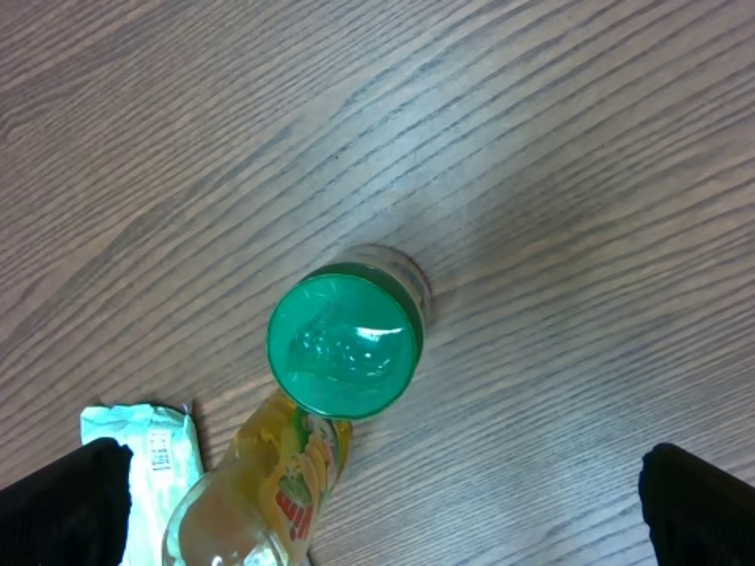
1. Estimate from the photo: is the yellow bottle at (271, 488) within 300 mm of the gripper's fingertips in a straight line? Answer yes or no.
yes
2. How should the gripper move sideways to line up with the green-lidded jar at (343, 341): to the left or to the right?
left
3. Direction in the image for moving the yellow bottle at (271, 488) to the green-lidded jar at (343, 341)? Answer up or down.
up
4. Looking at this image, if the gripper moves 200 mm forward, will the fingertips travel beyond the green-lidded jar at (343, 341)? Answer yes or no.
yes
